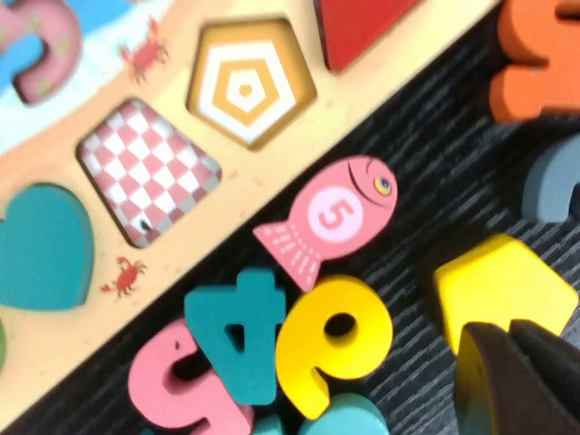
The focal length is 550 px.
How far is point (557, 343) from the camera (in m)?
0.102
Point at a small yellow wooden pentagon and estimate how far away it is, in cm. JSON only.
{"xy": [498, 283], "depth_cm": 15.2}
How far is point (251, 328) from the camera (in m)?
0.153
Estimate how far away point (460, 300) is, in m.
0.153
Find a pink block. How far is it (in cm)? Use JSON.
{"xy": [172, 402], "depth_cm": 15.6}
